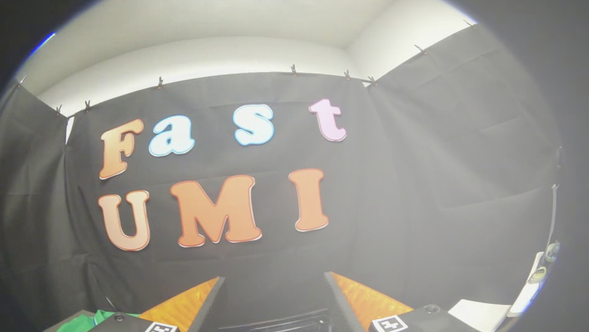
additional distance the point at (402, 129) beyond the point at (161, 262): 43.7 centimeters
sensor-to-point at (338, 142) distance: 107.8 centimeters
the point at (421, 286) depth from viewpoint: 76.8 centimeters
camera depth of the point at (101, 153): 74.6 centimeters
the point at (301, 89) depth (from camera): 117.6 centimeters
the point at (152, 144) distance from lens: 84.7 centimeters
